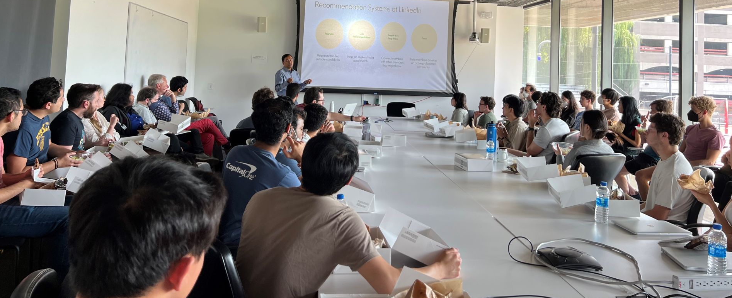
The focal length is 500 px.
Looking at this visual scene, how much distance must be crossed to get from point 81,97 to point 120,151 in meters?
0.71

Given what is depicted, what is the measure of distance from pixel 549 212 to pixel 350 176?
117 cm

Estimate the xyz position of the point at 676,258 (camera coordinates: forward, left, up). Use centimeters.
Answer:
(171, -107, -38)

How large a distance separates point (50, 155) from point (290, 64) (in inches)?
211

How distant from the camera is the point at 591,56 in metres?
8.26

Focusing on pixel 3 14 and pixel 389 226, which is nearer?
pixel 389 226

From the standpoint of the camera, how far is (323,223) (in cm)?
148

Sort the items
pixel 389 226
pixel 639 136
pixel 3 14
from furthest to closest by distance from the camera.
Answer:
pixel 639 136
pixel 3 14
pixel 389 226

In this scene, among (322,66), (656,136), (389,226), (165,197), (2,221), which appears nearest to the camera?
(165,197)

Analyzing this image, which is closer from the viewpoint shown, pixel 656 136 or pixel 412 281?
pixel 412 281

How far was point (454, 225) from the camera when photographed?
2.12 meters

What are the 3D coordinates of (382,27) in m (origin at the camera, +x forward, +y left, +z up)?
(9.32, -0.32, 2.27)

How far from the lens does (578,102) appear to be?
896cm

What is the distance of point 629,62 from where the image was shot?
7.51m

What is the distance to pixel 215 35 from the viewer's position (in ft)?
30.3

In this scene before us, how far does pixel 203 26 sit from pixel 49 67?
4.52 metres

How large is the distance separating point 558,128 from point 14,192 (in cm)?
407

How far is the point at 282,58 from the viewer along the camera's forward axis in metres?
8.71

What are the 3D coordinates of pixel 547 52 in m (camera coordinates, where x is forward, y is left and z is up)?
(9.63, -3.53, 1.87)

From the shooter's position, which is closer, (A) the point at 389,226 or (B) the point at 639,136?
(A) the point at 389,226

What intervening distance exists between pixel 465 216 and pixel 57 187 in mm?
1959

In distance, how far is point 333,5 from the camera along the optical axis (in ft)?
29.9

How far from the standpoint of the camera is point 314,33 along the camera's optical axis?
9151 millimetres
